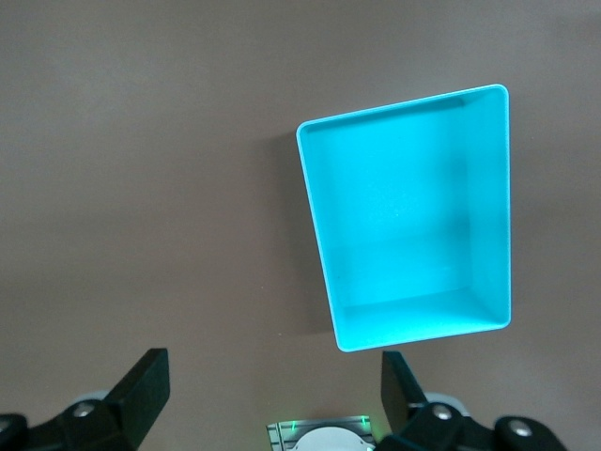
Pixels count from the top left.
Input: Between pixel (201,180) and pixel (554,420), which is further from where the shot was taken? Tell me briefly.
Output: Pixel (554,420), I'd say.
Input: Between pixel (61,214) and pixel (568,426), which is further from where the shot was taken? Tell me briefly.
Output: Pixel (568,426), I'd say.
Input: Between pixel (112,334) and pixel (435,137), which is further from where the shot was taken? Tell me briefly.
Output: Pixel (112,334), I'd say.
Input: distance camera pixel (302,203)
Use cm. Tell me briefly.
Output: The camera is 54.9 centimeters from pixel (302,203).
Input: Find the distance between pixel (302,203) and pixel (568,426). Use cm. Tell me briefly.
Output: 65.2 centimeters
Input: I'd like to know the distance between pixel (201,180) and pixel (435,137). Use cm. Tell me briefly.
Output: About 34.5 centimeters, straight-line.
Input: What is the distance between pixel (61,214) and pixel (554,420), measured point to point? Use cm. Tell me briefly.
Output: Roughly 93.1 centimeters.
